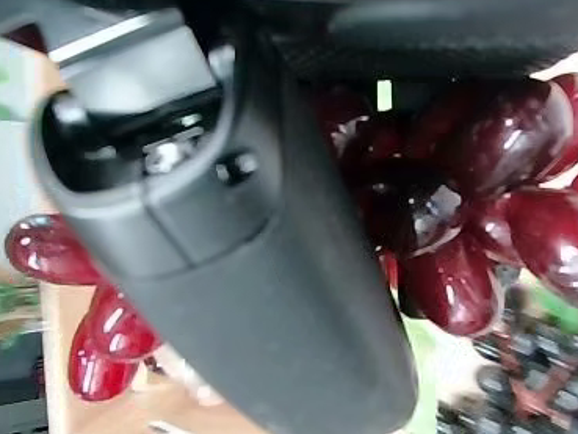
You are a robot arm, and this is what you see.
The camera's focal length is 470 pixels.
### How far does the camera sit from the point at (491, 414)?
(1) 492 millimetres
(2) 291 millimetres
2

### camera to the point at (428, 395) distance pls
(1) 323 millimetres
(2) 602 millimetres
1

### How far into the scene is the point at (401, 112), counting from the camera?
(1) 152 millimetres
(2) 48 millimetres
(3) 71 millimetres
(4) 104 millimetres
4

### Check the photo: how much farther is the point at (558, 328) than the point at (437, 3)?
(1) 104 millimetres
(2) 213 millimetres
2

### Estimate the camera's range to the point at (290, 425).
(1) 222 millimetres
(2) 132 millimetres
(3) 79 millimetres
3

